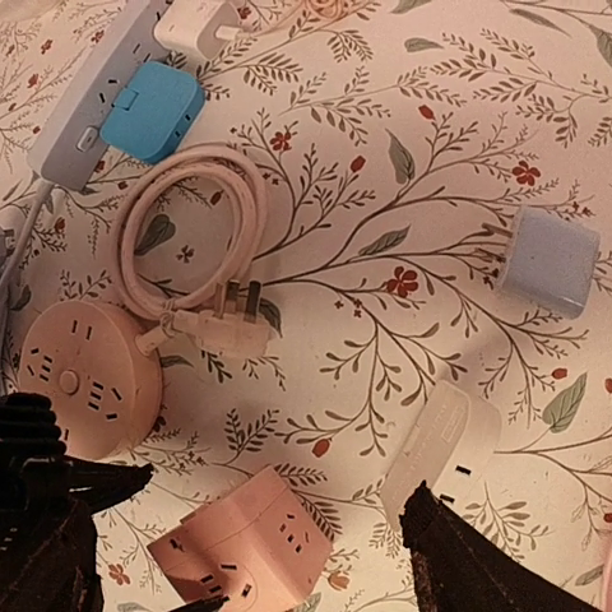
Question: In this gripper-camera shot, is the blue square plastic plug seen at x=153, y=115 positioned more than 30 cm from the fingertips, measured point to point?
A) No B) Yes
Answer: A

Question: As pictured, are the gripper fingers to the right or the left of the white plug seen at x=195, y=28?
A) left B) right
Answer: B

Question: Looking at this image, if the gripper moves 50 cm forward, will the fingertips stop short of the white plug seen at x=195, y=28?
A) No B) Yes
Answer: A

